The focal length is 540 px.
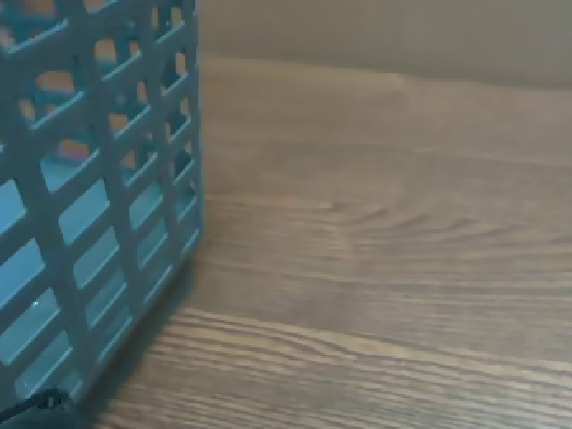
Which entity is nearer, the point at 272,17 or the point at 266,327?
the point at 266,327

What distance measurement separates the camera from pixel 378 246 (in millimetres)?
355

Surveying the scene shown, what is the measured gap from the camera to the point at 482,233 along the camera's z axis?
358 mm

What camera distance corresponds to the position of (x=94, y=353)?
0.23 m

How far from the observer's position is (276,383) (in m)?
0.28

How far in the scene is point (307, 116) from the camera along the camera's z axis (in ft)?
1.68

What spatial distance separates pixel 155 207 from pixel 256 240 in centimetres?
13.4

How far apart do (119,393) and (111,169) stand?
5.21 inches

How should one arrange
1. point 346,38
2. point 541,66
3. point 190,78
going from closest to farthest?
point 190,78
point 541,66
point 346,38

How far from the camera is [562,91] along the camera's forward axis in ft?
1.73

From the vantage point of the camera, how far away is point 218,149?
471 millimetres

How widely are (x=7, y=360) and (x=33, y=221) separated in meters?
0.05

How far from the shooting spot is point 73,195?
186mm

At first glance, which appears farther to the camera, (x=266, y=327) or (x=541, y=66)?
(x=541, y=66)

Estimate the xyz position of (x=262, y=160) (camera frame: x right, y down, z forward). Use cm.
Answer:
(-1.8, -4.4, 45.2)

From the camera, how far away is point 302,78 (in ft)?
1.91

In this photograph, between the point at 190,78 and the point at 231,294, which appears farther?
the point at 231,294

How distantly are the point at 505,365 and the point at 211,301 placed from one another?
17.2 centimetres

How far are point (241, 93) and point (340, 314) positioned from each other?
31.6cm

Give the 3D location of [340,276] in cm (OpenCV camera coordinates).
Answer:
(3.5, 3.9, 33.4)

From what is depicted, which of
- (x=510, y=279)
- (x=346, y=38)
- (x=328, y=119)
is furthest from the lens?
(x=346, y=38)

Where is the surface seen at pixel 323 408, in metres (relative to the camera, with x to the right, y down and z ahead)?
(0.019, 0.096, 0.261)

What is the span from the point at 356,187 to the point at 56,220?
0.868 ft
